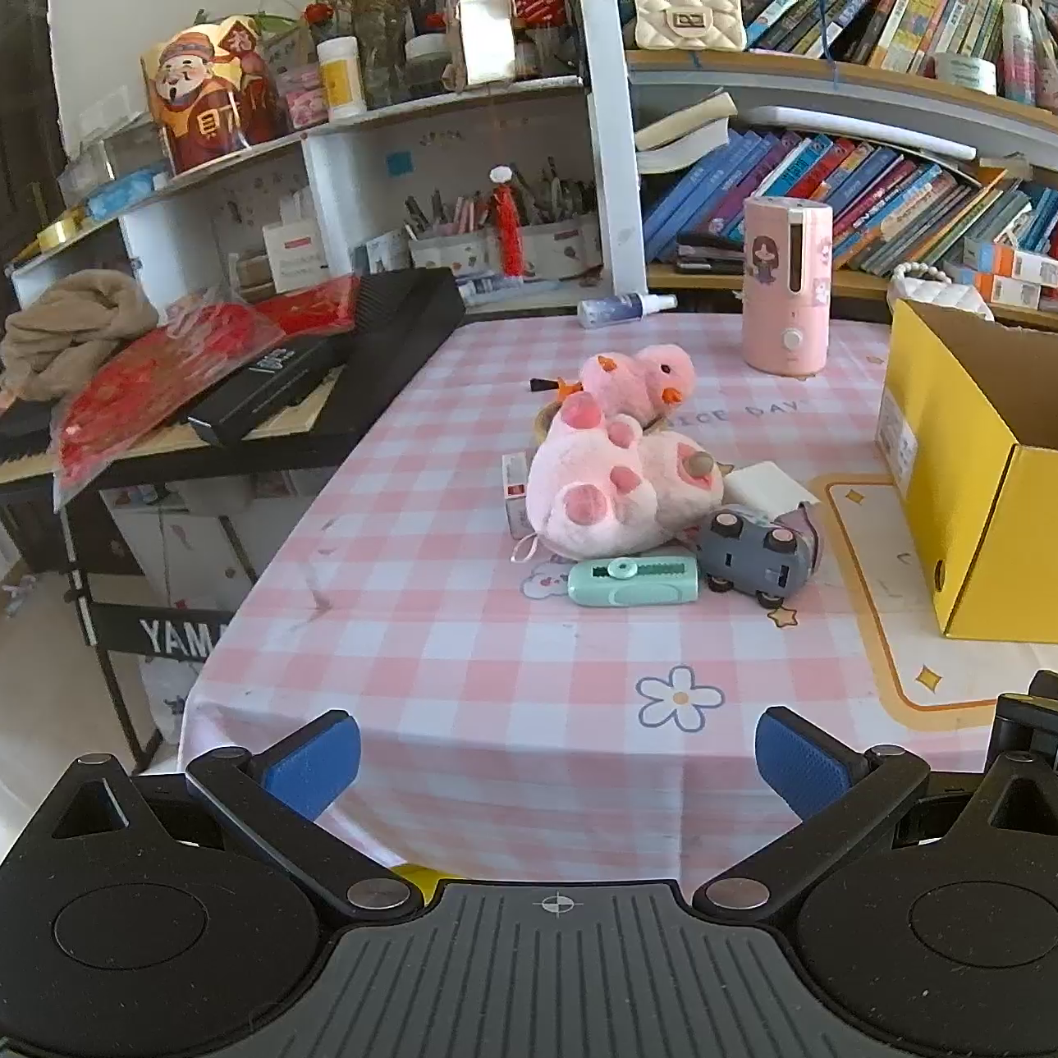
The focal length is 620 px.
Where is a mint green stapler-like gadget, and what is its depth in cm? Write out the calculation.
Pixel: (633, 581)
Edges: (568, 585), (698, 578)
Size in the image = √((698 − 568)² + (585 − 578)²) = 130 px
Actual size ≈ 6.7 cm
Distance = focal length × actual size ÷ size in the image = 620 × 6.7 ÷ 130 = 32.0 cm
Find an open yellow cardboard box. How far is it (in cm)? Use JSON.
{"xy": [1051, 534], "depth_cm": 21.8}
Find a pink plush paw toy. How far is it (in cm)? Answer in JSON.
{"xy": [616, 489], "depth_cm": 31.0}
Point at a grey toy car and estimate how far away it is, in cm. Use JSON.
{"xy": [756, 555], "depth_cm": 29.8}
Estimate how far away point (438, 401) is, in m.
0.545
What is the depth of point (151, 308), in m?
0.788
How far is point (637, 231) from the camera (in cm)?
62.9
